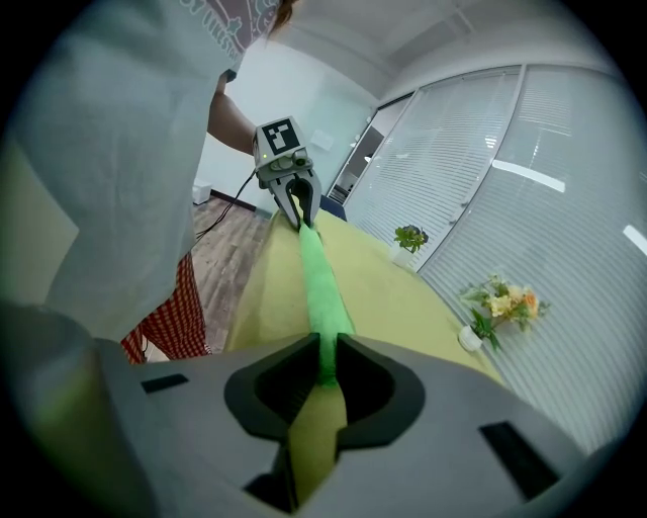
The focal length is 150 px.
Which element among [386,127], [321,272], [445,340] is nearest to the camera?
[321,272]

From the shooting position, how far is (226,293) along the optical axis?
85.5 cm

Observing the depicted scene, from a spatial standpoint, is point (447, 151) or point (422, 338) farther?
point (447, 151)

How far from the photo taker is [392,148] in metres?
1.054

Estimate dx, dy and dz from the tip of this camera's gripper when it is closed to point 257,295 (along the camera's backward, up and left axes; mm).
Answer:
(-16, 21, 53)

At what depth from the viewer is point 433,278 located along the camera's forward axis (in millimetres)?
541

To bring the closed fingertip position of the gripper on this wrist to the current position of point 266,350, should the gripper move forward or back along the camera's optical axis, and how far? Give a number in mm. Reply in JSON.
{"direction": "back", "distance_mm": 31}

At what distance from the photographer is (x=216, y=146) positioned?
1.517 meters

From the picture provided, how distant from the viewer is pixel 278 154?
0.725 ft

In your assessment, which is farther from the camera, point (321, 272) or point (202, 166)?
point (202, 166)

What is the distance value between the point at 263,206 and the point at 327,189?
1002 millimetres

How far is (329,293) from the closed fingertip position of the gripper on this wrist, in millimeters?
44

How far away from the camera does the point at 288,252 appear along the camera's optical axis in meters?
0.204

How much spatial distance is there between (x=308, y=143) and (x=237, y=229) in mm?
1474

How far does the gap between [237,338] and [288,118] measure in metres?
0.319

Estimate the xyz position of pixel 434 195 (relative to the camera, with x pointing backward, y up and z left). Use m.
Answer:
(-0.637, 0.315, -0.534)

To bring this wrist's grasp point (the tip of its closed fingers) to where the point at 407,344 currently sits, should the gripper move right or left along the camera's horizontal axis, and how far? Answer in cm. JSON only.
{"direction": "right", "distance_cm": 11.3}

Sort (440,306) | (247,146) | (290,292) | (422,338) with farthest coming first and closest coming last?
(440,306)
(247,146)
(422,338)
(290,292)

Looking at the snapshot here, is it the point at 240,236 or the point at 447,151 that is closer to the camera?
the point at 447,151

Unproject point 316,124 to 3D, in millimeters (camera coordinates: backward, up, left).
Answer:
(-1654, 1795, 135)

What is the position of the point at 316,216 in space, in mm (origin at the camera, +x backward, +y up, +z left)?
(-479, 138, 32)

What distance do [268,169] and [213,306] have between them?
85.7 cm

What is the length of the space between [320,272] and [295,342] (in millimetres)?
90

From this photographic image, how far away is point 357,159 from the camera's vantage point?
2031mm

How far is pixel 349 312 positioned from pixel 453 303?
1.672ft

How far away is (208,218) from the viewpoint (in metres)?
1.443

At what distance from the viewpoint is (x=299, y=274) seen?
0.574 ft
